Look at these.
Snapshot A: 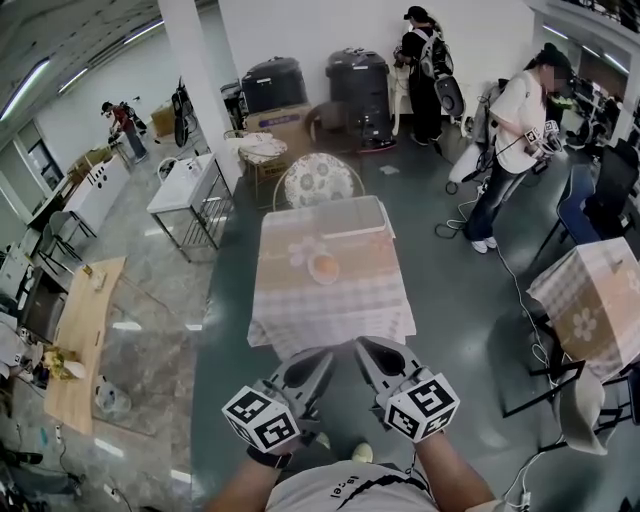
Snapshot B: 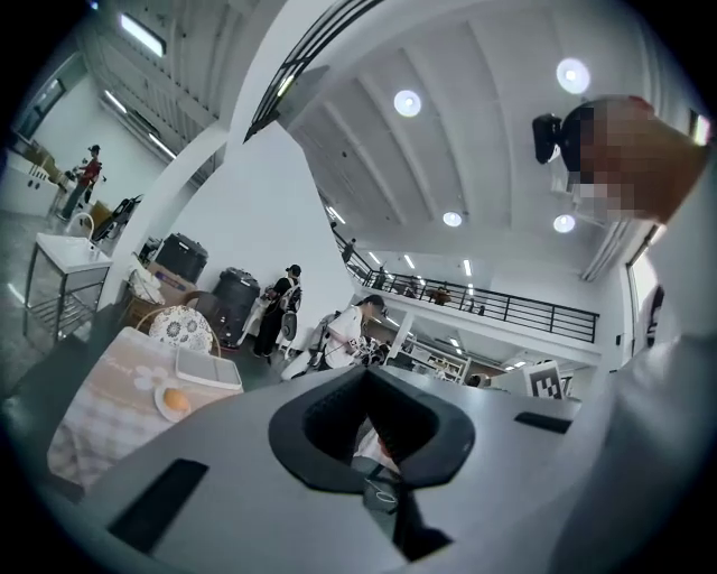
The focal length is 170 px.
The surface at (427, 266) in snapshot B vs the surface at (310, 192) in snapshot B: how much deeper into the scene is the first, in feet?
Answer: 12.0
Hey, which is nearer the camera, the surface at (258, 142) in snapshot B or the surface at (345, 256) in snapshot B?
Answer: surface at (258, 142) in snapshot B
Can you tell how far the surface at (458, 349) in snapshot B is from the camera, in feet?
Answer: 20.1
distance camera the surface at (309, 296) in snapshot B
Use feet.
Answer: 11.5
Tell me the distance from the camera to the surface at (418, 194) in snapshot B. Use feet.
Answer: 17.4
